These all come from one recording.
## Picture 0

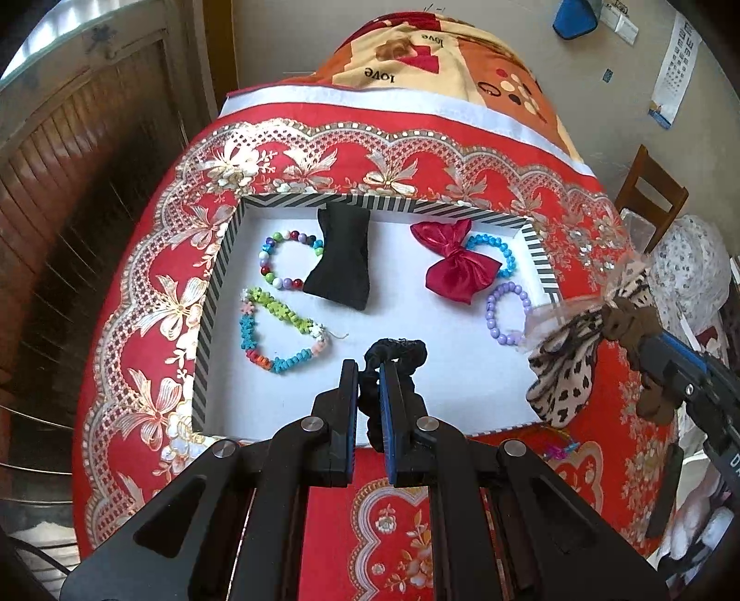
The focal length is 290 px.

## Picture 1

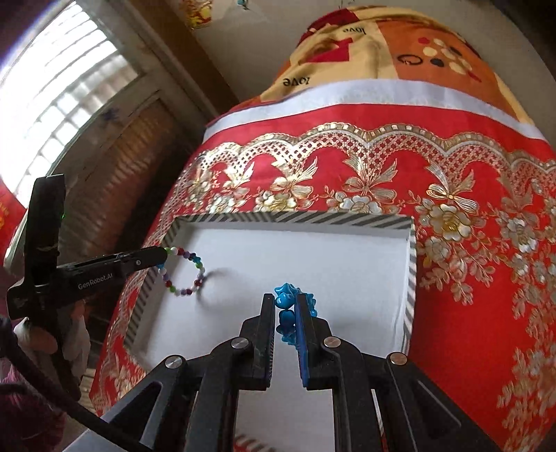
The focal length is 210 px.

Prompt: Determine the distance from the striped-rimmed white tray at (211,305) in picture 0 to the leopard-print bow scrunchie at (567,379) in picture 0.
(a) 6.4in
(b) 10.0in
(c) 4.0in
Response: (b)

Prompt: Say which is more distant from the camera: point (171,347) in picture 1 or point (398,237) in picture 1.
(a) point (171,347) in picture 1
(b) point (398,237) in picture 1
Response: (a)

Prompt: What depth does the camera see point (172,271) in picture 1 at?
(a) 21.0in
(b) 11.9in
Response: (b)

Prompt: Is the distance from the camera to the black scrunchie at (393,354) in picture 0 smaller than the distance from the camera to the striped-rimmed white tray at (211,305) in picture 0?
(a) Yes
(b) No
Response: (a)

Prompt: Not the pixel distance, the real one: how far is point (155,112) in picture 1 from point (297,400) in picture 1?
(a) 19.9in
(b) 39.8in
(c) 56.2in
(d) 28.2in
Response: (d)

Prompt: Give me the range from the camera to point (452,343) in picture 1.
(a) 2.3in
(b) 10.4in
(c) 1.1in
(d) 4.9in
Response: (d)

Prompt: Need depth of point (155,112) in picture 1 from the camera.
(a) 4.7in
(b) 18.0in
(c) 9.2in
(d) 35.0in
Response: (b)

